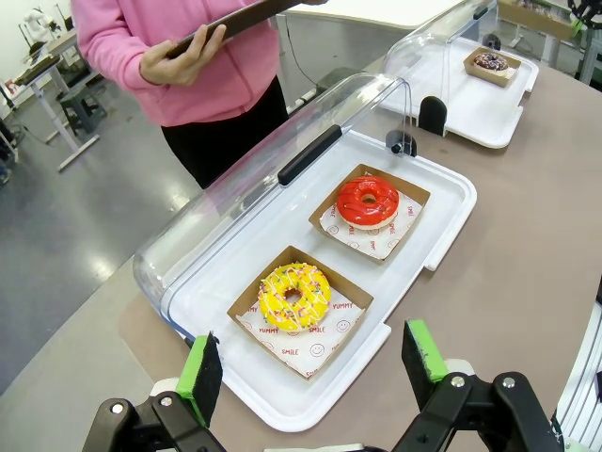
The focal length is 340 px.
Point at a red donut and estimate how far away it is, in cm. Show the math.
Pixel: (369, 200)
Endpoints: (337, 202), (399, 202)
Size in pixels = 399 - 337 = 62 px
Physical size: about 9.2 cm
Depth = focal length * physical size / size in pixels = 340 * 9.2 / 62 = 50.5 cm
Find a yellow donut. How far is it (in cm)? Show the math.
Pixel: (302, 314)
Endpoints: (260, 306), (329, 288)
Size in pixels = sqrt((329 - 260)^2 + (306 - 288)^2) = 71 px
Physical size: about 9.1 cm
Depth = focal length * physical size / size in pixels = 340 * 9.1 / 71 = 43.6 cm
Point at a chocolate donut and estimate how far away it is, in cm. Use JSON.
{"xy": [492, 61], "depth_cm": 68.5}
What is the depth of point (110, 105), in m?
3.025
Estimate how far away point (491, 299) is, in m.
0.407
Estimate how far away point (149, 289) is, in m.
0.306
